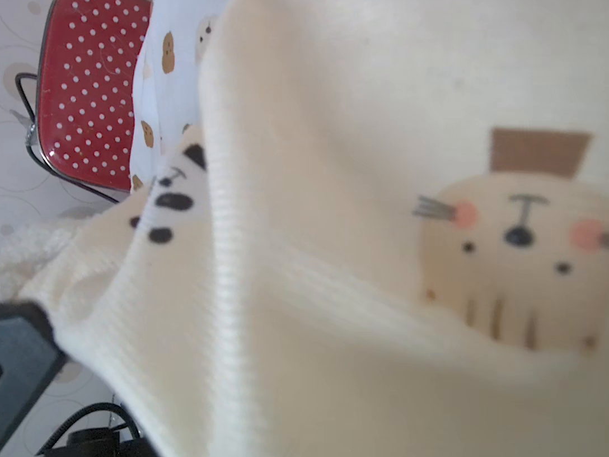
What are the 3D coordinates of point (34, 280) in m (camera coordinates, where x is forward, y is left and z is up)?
(0.088, 0.067, -0.012)

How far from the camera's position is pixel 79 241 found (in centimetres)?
9.1

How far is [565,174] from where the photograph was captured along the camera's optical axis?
6.6 centimetres

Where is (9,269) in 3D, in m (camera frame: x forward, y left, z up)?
(0.089, 0.074, -0.010)

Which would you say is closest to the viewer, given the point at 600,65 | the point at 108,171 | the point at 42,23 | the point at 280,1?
the point at 600,65

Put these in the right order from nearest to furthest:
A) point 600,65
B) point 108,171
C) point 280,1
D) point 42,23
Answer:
1. point 600,65
2. point 280,1
3. point 108,171
4. point 42,23

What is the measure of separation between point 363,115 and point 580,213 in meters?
0.040

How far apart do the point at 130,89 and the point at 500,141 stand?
1.790ft

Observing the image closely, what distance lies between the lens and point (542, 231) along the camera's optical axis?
6.6 cm

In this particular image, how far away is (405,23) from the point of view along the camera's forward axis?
0.076 metres

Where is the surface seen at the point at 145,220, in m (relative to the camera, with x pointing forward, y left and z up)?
(0.088, 0.038, 0.002)

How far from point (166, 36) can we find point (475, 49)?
332 millimetres

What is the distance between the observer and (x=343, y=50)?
8.0 centimetres

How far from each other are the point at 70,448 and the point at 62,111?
0.384 m

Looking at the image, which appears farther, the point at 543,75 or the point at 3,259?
the point at 3,259

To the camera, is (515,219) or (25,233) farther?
(25,233)

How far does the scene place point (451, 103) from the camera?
0.072 meters

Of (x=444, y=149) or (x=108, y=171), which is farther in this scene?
(x=108, y=171)

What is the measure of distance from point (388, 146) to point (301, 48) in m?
0.028

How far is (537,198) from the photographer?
0.218 ft

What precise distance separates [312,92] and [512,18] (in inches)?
1.44

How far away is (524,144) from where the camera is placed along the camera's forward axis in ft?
0.223

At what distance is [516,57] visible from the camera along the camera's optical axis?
6.9 cm
